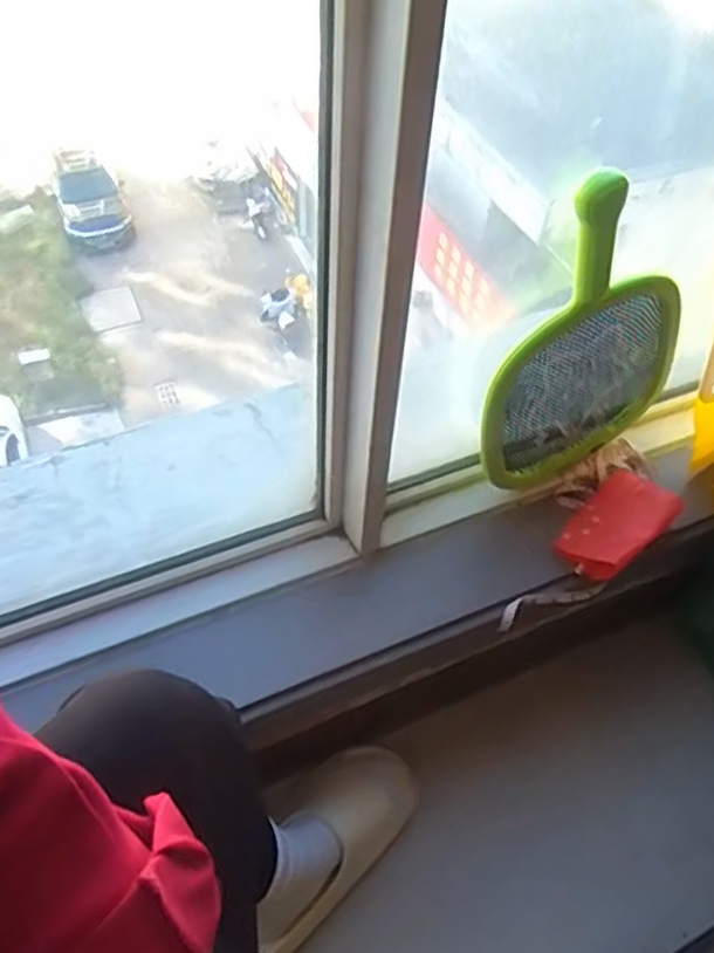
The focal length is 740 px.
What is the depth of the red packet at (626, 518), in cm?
79.2
